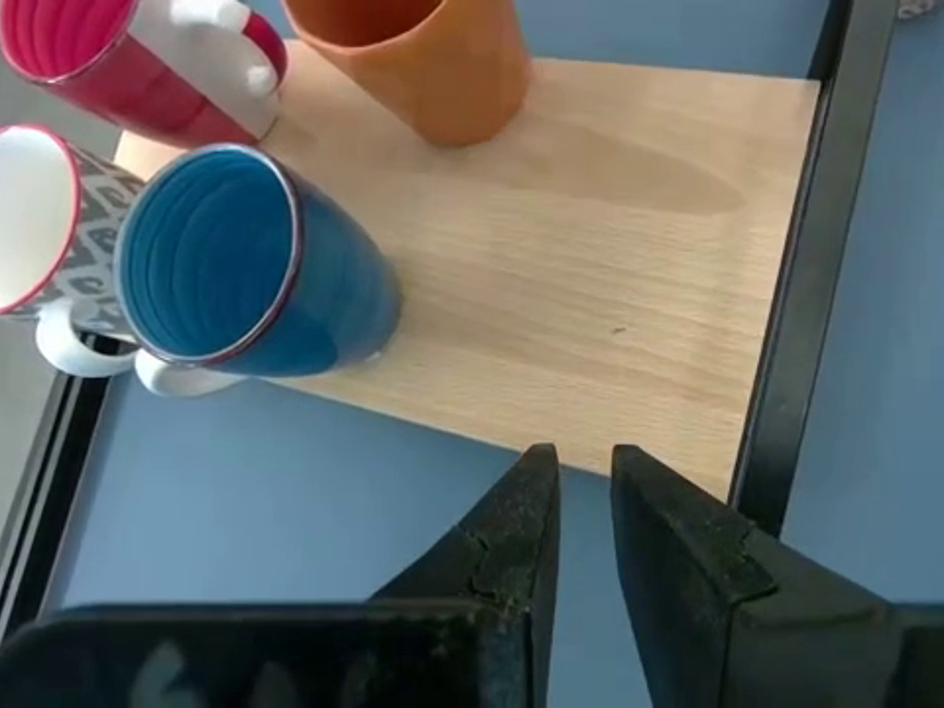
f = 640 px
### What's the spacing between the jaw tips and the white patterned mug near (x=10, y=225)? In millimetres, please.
The distance from the fingertips to the white patterned mug near (x=10, y=225) is 314 millimetres.

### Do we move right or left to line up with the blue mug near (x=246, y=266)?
To line up with the blue mug near (x=246, y=266), the gripper must shift left.

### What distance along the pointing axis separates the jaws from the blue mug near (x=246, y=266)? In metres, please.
Along where the gripper points, the separation between its tips and the blue mug near (x=246, y=266) is 0.202 metres.

